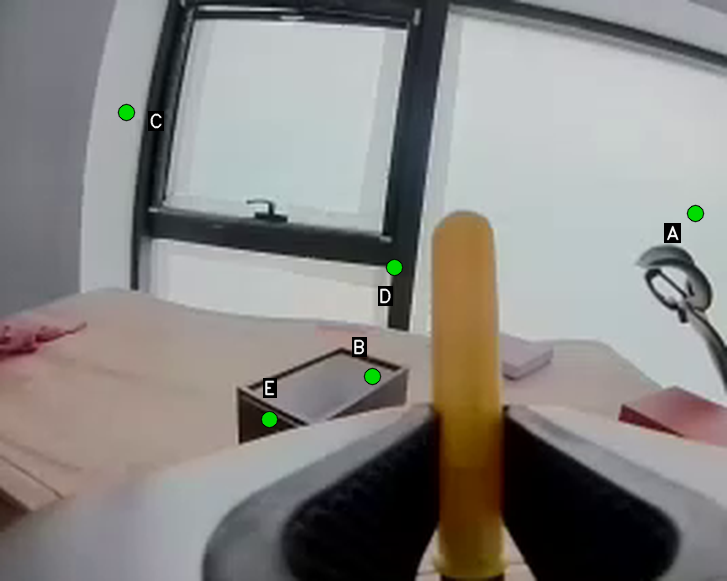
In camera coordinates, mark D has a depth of 1306 millimeters.
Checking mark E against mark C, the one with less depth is mark E.
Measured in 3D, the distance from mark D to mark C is 983 millimeters.
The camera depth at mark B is 567 millimeters.
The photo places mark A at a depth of 1232 millimeters.
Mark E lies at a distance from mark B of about 155 millimeters.
